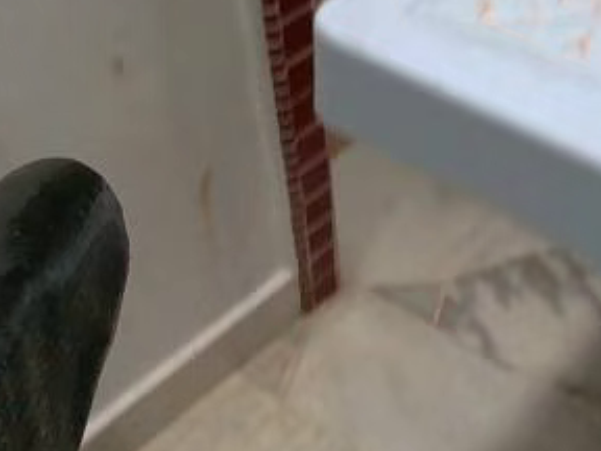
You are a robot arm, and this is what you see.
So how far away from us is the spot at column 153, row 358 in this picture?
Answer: Roughly 0.962 m.
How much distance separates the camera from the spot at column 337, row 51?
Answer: Roughly 0.295 m.
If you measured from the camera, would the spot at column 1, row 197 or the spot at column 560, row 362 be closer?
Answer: The spot at column 1, row 197.
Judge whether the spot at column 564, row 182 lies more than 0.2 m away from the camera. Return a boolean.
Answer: True
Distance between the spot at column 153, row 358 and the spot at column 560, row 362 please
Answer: Roughly 0.485 m.
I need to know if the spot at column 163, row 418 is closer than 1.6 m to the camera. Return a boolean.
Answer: True
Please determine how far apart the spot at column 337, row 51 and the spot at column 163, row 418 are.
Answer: Roughly 0.785 m.
